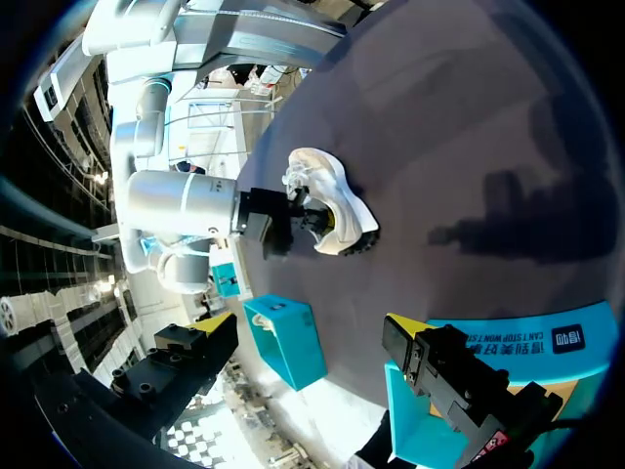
Looking at the shoe @ (x=332, y=200) and point (x=254, y=374), what sits nearer the lens is the shoe @ (x=332, y=200).
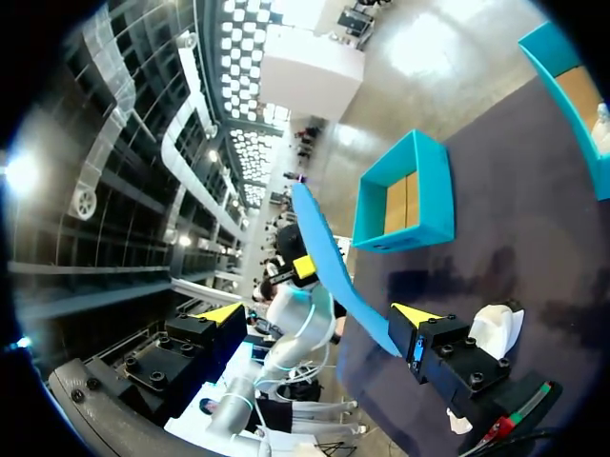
Looking at the insole @ (x=329, y=257) and point (x=430, y=178), what sits nearer the lens is the insole @ (x=329, y=257).
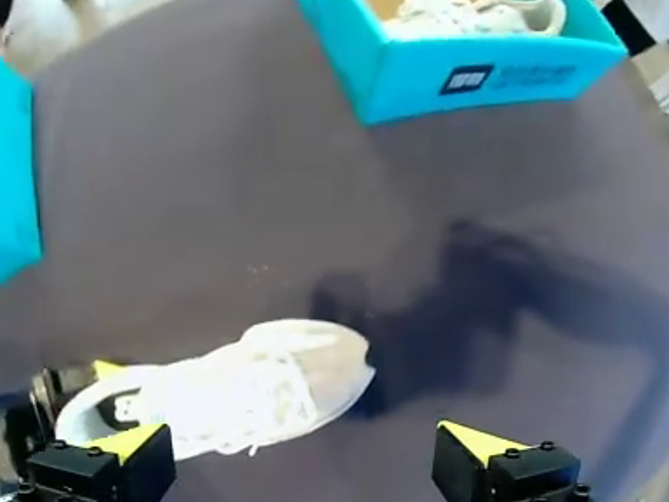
Looking at the shoe @ (x=228, y=389) and point (x=176, y=330), what sits nearer the lens is the shoe @ (x=228, y=389).
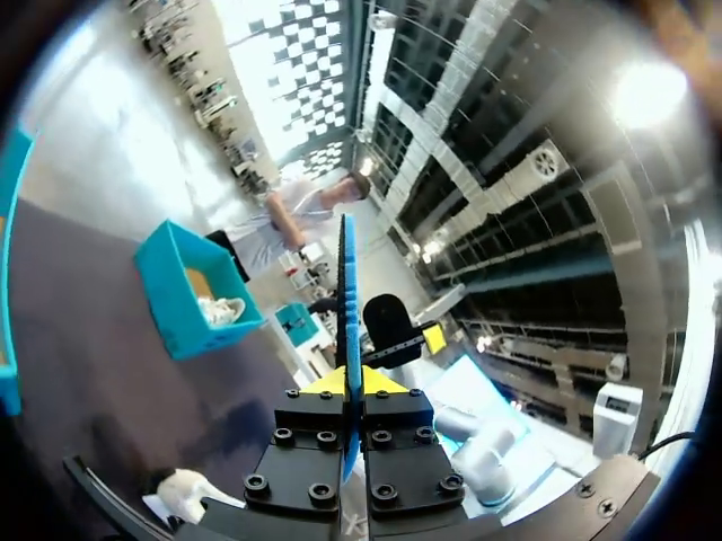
Looking at point (x=241, y=393) and point (x=353, y=122), what sits nearer the lens is point (x=241, y=393).
